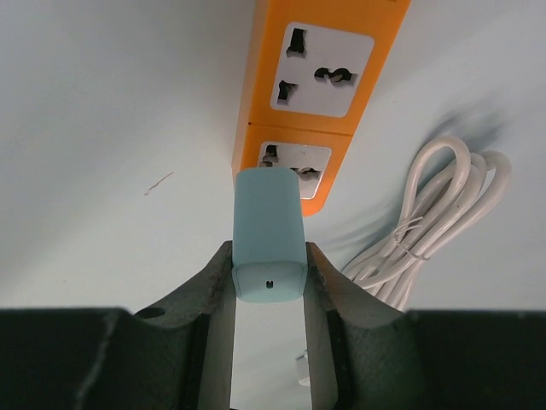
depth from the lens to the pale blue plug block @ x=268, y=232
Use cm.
Approx. 12.0 cm.
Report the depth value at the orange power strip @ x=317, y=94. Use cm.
Approx. 13.3 cm.
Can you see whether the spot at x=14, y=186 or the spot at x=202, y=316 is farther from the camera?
The spot at x=14, y=186.
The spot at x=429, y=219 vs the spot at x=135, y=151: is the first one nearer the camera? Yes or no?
No.
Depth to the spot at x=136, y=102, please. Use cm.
Approx. 15.5 cm.
